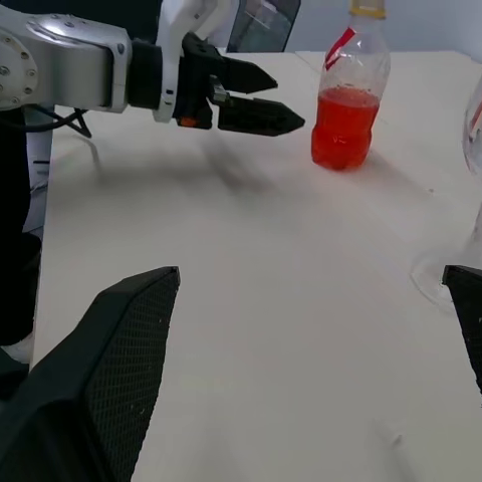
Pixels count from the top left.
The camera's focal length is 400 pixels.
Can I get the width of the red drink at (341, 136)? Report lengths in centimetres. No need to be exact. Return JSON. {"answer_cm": 5}
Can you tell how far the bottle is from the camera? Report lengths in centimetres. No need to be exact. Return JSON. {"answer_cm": 34}
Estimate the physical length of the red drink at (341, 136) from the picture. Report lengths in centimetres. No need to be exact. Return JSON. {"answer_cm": 8}
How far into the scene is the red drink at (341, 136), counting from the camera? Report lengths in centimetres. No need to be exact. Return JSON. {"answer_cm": 38}
